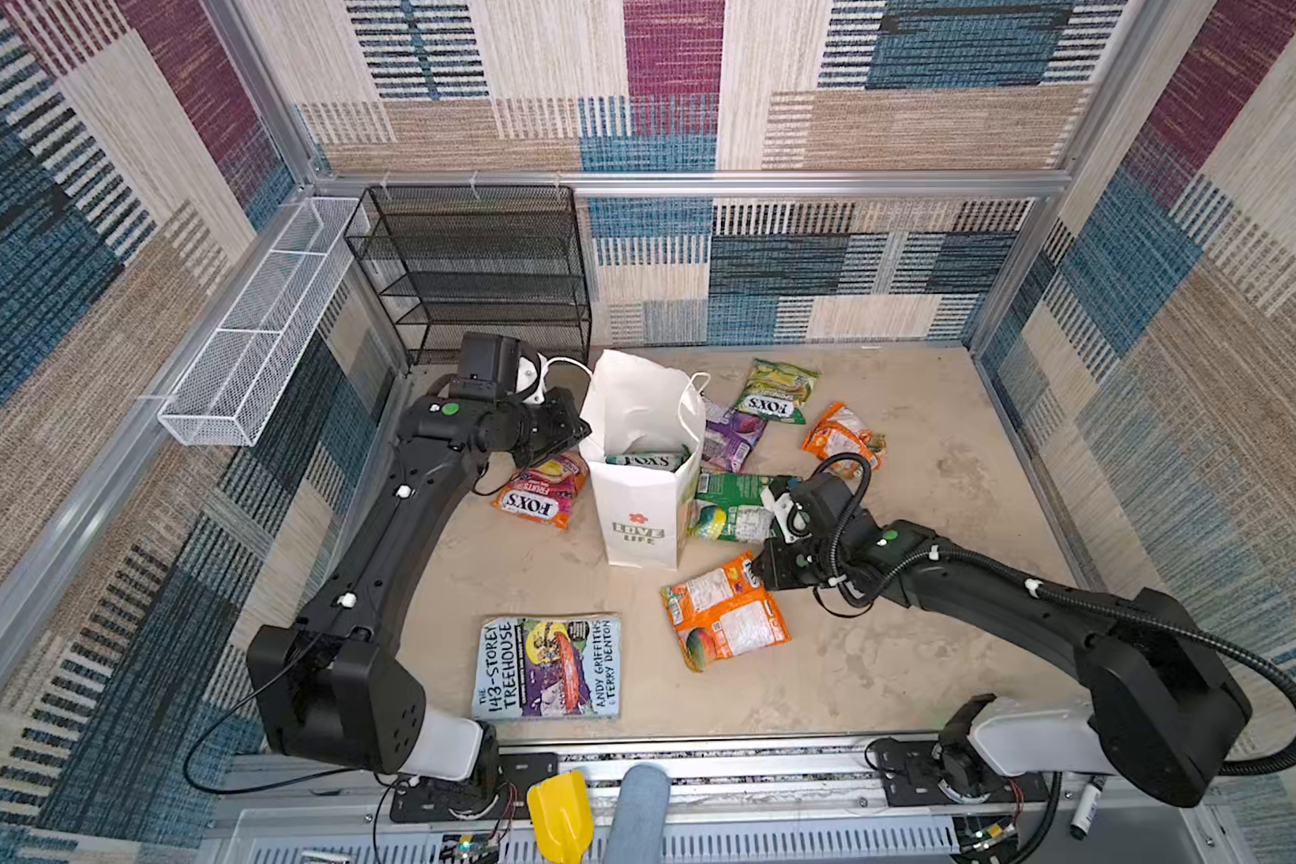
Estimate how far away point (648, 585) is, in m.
0.924
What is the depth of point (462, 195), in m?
0.950
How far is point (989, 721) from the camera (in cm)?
63.2
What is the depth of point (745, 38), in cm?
82.2
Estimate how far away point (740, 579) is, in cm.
86.4
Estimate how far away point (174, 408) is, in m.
0.644
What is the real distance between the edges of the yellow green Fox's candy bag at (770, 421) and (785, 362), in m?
0.140
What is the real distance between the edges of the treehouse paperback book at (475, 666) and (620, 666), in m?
0.197
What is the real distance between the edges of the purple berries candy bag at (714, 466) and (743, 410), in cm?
12.3
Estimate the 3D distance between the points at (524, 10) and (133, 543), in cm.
78.0
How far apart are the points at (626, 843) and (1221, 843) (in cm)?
70.9
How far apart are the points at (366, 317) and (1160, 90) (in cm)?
130.7
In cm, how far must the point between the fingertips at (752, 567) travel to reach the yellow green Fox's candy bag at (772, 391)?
37.8
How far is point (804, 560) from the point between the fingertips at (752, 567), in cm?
13.7
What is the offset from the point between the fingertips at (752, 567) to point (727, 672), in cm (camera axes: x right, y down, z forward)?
-3.8, 13.7, -3.1
